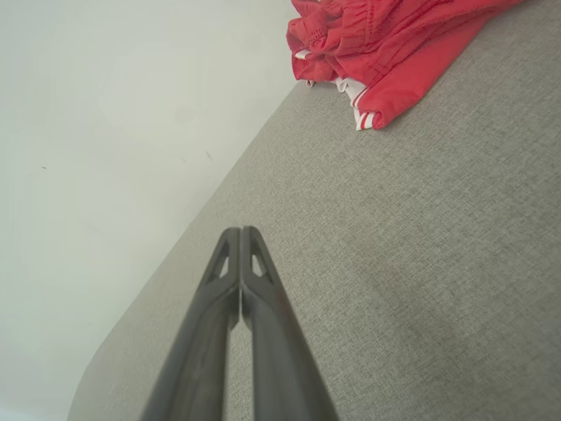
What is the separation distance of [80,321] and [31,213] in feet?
1.014

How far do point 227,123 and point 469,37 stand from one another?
1.379 feet

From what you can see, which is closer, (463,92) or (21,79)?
(463,92)

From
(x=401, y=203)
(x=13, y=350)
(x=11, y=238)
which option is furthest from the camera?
(x=13, y=350)

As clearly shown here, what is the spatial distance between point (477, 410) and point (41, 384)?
1114mm

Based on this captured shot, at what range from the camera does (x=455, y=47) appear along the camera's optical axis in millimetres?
213

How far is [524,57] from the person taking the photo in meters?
0.184

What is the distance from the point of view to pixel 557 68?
0.166 metres

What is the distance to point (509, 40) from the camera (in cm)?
19.7

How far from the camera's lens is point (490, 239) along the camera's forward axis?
15.2 cm

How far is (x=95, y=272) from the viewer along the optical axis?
26.18 inches

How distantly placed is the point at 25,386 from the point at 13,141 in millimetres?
744

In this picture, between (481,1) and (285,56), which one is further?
(285,56)

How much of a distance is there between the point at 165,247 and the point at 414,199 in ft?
1.922

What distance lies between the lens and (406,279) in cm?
17.2

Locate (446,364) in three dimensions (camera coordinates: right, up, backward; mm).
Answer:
(74, -69, -140)

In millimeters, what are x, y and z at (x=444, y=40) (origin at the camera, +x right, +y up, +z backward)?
(108, 112, -219)

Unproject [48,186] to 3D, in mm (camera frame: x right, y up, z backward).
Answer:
(-442, 48, -559)

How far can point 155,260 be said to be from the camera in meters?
0.679

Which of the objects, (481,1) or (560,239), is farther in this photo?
(481,1)

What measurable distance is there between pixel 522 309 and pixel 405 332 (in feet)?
0.165

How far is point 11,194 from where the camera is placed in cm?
55.2

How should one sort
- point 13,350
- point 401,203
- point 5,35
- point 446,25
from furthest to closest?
point 13,350, point 5,35, point 446,25, point 401,203
